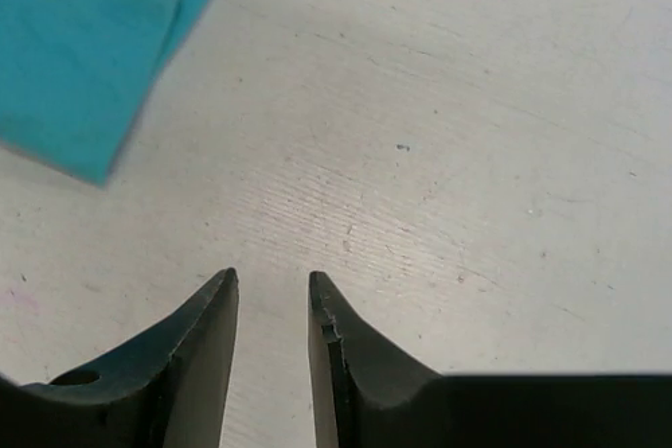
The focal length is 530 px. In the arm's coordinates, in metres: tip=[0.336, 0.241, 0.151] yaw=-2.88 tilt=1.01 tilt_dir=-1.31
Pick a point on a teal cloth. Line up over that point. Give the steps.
Teal cloth: pixel (28, 12)
Where the gripper would land: (280, 287)
Error right in the picture ≈ -0.136 m
Error up in the picture ≈ 0.144 m
Picture right, in the arm's axes = (cos(yaw), sin(yaw)) = (cos(-2.88), sin(-2.88)) = (-0.966, -0.259)
Picture up, in the arm's axes = (-sin(yaw), cos(yaw)) = (0.259, -0.966)
Move = error right × picture right + error up × picture up = -0.136 × (-0.966, -0.259) + 0.144 × (0.259, -0.966) = (0.169, -0.104) m
Target = tip + move = (0.336, 0.241) + (0.169, -0.104) = (0.505, 0.137) m
Distance to move = √(0.169² + (-0.104)²) = 0.198 m
Lined up to begin with (within 0.02 m)? 0.198 ≥ 0.02, so no
